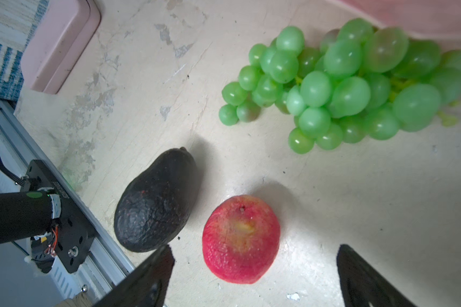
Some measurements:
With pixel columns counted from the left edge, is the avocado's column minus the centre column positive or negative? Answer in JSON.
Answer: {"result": "negative"}
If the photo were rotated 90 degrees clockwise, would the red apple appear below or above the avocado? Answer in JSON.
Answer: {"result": "below"}
